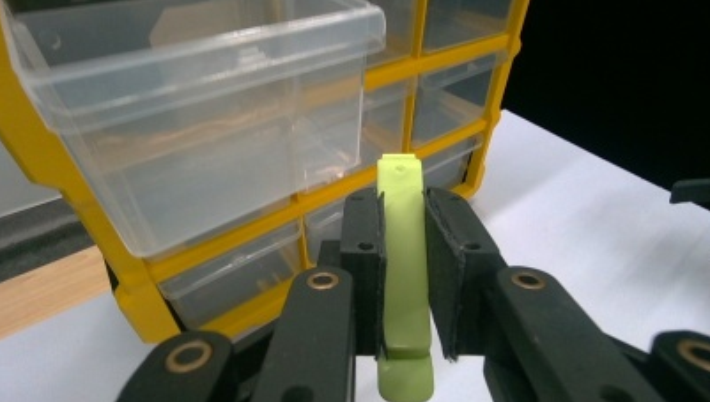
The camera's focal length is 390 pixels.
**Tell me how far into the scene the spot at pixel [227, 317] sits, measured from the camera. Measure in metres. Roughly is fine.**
0.35 m, roughly.

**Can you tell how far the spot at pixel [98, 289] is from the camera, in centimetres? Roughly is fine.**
I'd say 42 cm.

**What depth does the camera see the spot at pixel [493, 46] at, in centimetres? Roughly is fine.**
The spot at pixel [493, 46] sits about 36 cm away.

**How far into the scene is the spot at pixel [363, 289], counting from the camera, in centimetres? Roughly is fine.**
Approximately 8 cm.

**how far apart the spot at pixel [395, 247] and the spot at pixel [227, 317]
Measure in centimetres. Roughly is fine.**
Straight line: 30 cm.

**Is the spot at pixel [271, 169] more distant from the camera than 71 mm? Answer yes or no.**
Yes.

